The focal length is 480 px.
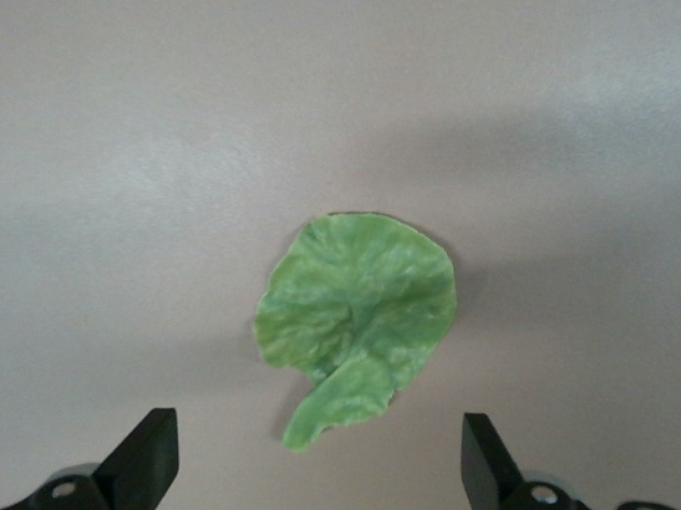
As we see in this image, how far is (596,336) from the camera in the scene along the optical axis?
27.1 centimetres

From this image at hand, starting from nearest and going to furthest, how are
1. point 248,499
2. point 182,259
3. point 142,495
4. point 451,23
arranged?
point 142,495 < point 451,23 < point 182,259 < point 248,499

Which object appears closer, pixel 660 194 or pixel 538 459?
pixel 660 194

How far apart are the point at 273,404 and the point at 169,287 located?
0.092 metres

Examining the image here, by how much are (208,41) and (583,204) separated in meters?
0.218

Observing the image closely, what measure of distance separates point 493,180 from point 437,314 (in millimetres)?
79

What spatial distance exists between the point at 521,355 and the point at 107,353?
24.2cm

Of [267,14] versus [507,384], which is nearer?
[267,14]

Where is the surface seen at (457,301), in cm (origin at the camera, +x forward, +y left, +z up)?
(27.1, -6.6, -2.6)

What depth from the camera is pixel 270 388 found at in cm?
28.7

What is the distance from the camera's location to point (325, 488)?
297 mm

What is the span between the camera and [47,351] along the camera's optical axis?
0.949 ft

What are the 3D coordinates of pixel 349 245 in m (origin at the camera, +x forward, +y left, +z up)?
(0.263, -0.005, 0.005)

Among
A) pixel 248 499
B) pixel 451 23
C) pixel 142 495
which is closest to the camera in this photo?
pixel 142 495

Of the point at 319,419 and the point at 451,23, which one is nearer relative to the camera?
the point at 451,23

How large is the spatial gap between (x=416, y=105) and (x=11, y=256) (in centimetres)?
24.4

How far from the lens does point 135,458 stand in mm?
125

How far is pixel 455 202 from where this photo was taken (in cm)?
26.1

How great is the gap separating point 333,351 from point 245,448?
85 mm

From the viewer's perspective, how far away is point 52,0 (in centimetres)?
25.3

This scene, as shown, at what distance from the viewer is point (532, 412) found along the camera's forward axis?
11.07 inches

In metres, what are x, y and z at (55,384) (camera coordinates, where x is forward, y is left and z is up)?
(0.293, 0.172, -0.079)

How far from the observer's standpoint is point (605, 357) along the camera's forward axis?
273 millimetres
